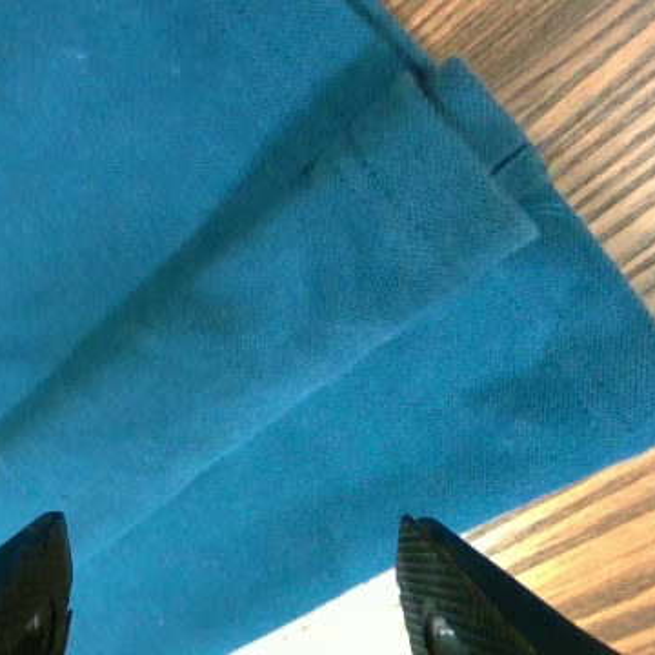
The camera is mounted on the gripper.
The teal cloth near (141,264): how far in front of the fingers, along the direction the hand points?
About 0.091 m.
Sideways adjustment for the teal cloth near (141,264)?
Left 0.031 m.
